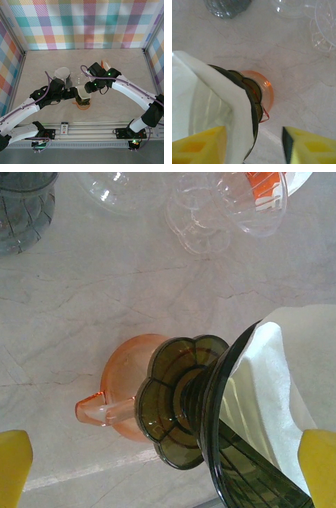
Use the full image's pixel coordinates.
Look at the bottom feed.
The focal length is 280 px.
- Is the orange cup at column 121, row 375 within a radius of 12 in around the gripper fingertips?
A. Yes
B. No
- A
